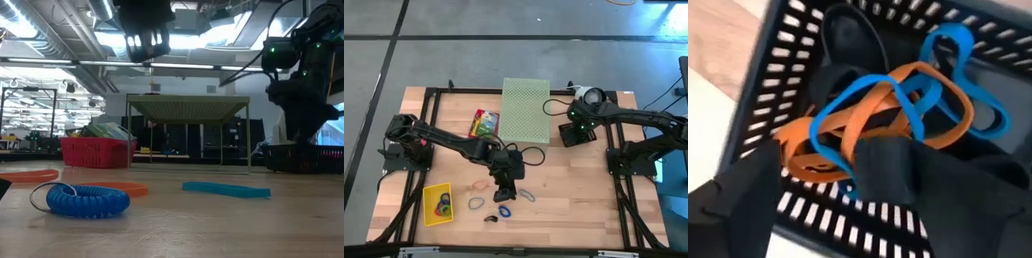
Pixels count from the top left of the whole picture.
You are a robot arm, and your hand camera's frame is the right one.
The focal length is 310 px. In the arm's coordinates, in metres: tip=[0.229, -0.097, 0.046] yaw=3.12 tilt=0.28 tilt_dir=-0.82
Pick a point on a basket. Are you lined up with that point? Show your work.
Basket: at (799, 55)
Going straight down, the gripper lands at: (859, 116)
Gap right in the picture ~ -0.028 m
Gap up in the picture ~ 0.033 m
Picture right, in the arm's axes = (cos(yaw), sin(yaw)) = (cos(3.12), sin(3.12)) = (-1.000, 0.022)
Picture up, in the arm's axes = (-sin(yaw), cos(yaw)) = (-0.022, -1.000)
Move = gap right * picture right + gap up * picture up = -0.028 * (-1.000, 0.022) + 0.033 * (-0.022, -1.000) = (0.027, -0.034) m
Target = tip + move = (0.229, -0.097) + (0.027, -0.034) = (0.256, -0.131) m
Distance to move = sqrt(0.027**2 + (-0.034)**2) = 0.043 m
Lined up (within 0.02 m)? 0.043 >= 0.02, so no
